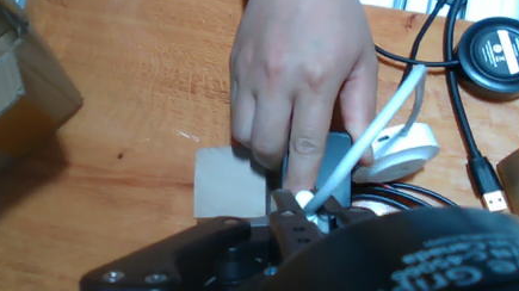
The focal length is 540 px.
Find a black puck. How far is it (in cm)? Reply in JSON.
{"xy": [501, 47], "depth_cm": 39.1}
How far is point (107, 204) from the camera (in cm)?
42.1
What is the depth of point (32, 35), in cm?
37.2
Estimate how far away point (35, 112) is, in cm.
41.1
